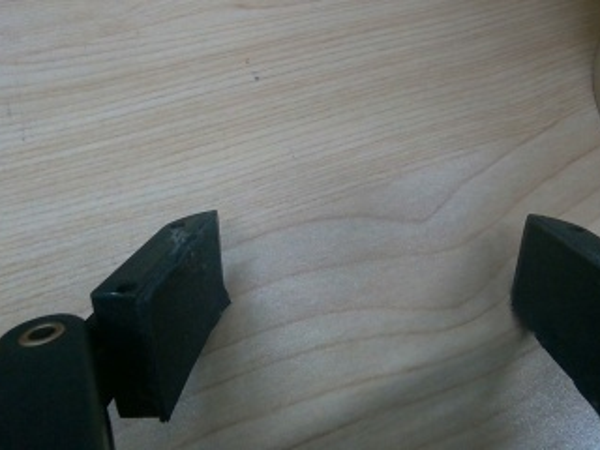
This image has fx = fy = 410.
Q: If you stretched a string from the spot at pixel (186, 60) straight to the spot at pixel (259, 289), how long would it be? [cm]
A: 9.1
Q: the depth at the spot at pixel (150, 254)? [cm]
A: 7.5
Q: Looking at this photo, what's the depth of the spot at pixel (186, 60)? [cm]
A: 15.0
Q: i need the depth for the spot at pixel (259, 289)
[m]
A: 0.111
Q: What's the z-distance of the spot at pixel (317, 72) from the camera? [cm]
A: 14.5
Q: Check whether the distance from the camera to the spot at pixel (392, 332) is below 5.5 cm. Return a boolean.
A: false
